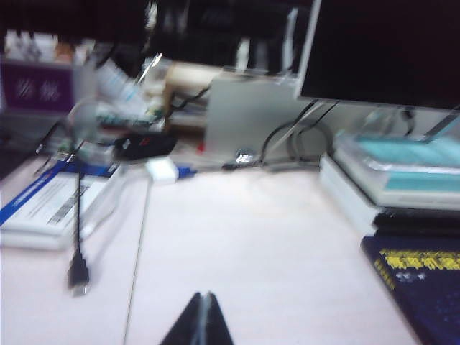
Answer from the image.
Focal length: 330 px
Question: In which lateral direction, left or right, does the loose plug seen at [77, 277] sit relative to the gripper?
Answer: left

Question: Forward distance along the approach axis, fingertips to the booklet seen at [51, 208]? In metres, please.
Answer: 0.286 metres

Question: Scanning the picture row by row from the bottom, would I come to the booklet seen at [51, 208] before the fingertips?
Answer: no

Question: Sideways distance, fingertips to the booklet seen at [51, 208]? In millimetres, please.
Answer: left by 235 millimetres

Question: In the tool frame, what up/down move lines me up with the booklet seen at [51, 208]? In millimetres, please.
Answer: down by 169 millimetres

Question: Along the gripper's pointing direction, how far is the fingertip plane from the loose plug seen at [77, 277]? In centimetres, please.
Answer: 18.3 centimetres

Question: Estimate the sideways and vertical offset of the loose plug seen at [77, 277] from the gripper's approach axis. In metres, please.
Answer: left by 0.159 metres and down by 0.183 metres

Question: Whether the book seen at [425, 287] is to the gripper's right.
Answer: yes

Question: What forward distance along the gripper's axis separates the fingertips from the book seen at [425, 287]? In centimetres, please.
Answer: 20.6 centimetres

